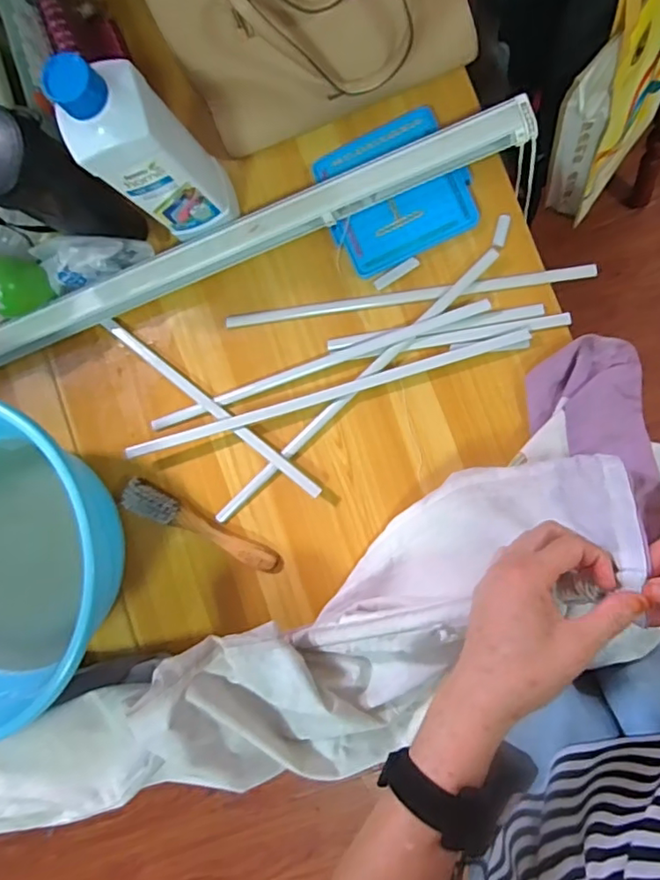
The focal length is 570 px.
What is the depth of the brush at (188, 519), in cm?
65.8
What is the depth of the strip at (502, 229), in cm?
63.8
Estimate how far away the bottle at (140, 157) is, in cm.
56.2
